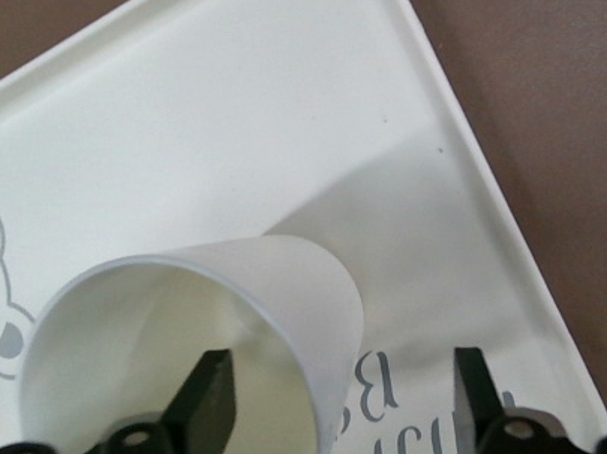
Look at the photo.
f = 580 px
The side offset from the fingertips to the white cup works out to 6.3 centimetres to the left.
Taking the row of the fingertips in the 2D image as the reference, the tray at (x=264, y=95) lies above it.
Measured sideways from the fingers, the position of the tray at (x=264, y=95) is 3.0 centimetres to the left.
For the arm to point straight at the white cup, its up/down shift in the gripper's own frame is 1.0 centimetres up.
